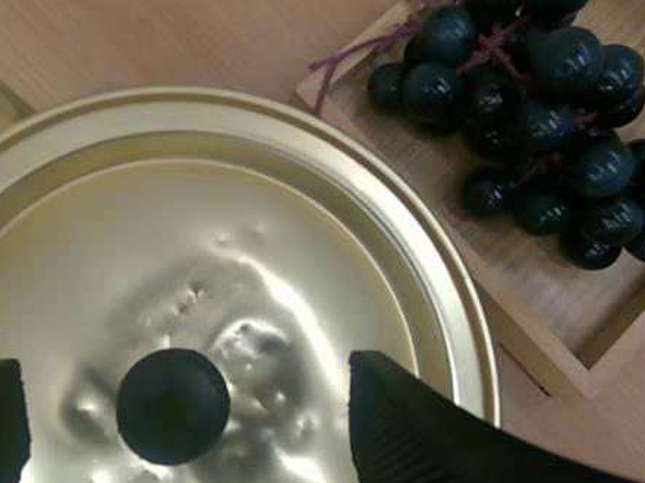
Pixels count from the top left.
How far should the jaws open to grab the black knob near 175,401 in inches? 1.0
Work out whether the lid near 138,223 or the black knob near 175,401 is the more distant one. lid
